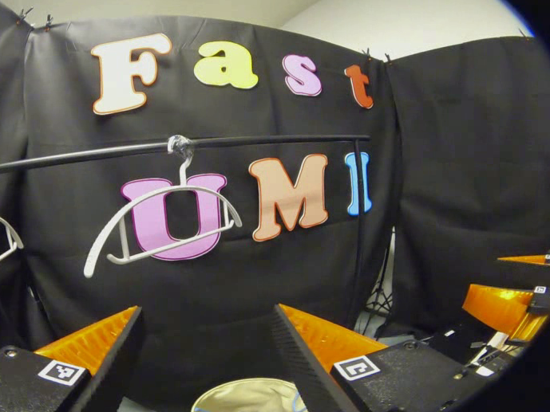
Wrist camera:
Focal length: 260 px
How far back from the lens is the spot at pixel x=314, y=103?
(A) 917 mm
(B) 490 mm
(A) 917 mm
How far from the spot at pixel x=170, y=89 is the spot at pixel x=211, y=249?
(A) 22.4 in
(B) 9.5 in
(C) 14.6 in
(A) 22.4 in
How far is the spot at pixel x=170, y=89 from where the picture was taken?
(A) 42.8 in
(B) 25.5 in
(B) 25.5 in
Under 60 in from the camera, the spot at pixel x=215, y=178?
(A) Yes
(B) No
(A) Yes
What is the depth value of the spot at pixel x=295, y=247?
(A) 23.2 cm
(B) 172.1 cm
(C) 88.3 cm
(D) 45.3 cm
(C) 88.3 cm
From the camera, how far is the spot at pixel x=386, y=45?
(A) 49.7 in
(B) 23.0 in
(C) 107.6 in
(A) 49.7 in
